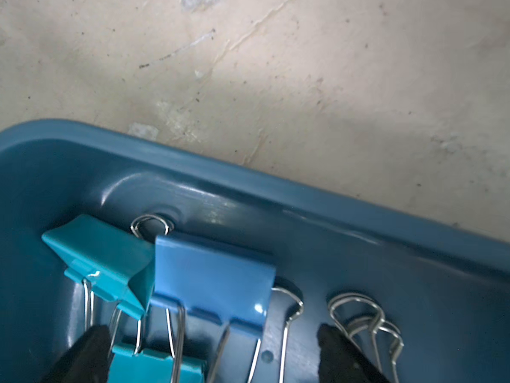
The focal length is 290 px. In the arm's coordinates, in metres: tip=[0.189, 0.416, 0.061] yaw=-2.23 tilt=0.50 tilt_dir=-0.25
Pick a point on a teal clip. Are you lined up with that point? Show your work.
Teal clip: at (107, 257)
Spot straight below the gripper: (228, 308)
Error right in the picture ~ -0.053 m
Error up in the picture ~ 0.019 m
Picture right, in the arm's axes = (cos(yaw), sin(yaw)) = (cos(-2.23), sin(-2.23)) = (-0.612, -0.790)
Picture up, in the arm's axes = (-sin(yaw), cos(yaw)) = (0.790, -0.612)
Move = error right * picture right + error up * picture up = -0.053 * (-0.612, -0.790) + 0.019 * (0.790, -0.612) = (0.047, 0.030) m
Goal = tip + move = (0.189, 0.416) + (0.047, 0.030) = (0.236, 0.446) m
Length of the move = sqrt(0.047**2 + 0.030**2) = 0.056 m
Lined up (within 0.02 m)? 0.056 >= 0.02, so no
